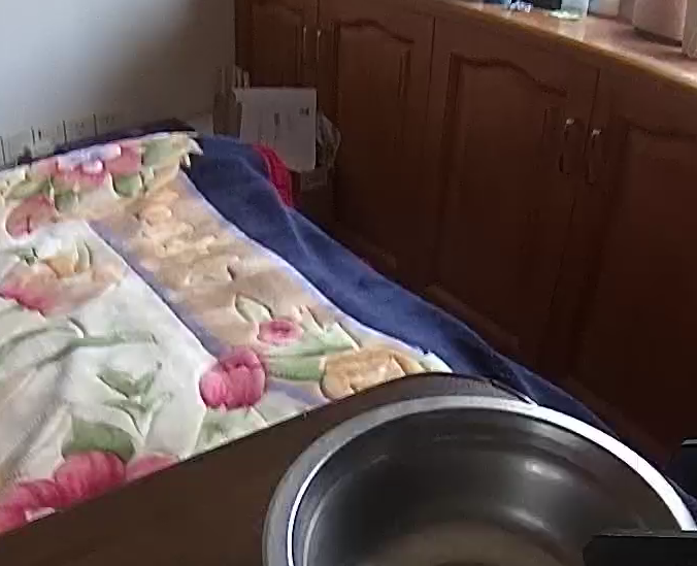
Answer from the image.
Are the camera and the point at 270,66 separated by more than 16 feet? (Y/N)
N

Q: distance between the point at 21,439 and the point at 109,31?
about 5.0 feet

Depth estimate for the point at 374,61, please.
about 5.6 feet

If I'm looking through this camera, how far away is the point at 21,439?
about 2.2 feet

For the log: distance between the point at 270,66 and the point at 232,452?
about 6.1 feet

Roughly how much farther back than the point at 232,452 is the point at 109,31?
about 5.3 feet

